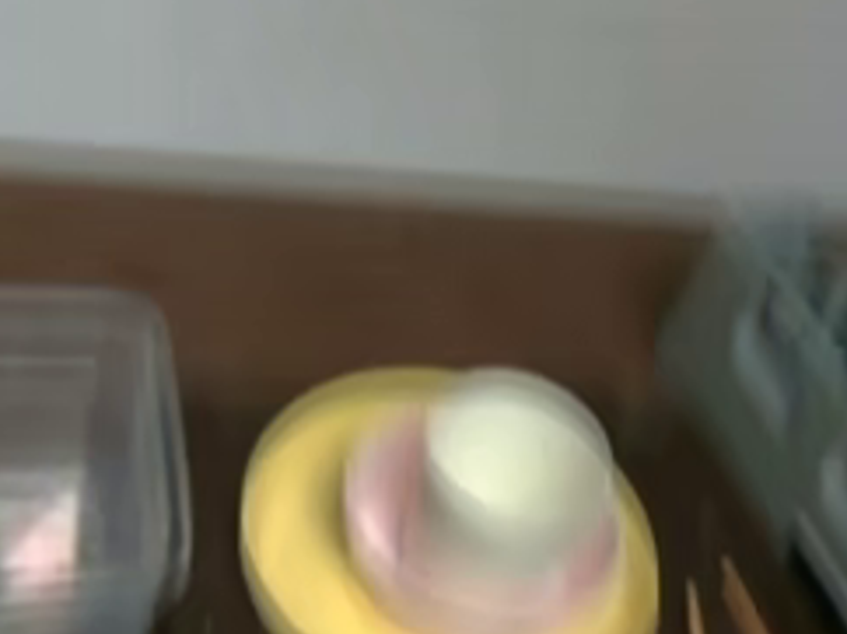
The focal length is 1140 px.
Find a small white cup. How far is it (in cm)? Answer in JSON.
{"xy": [519, 467], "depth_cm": 45.3}
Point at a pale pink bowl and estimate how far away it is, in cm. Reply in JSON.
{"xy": [474, 607], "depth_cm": 43.8}
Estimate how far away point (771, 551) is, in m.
0.55
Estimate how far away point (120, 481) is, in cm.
45.6
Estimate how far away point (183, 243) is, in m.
0.64
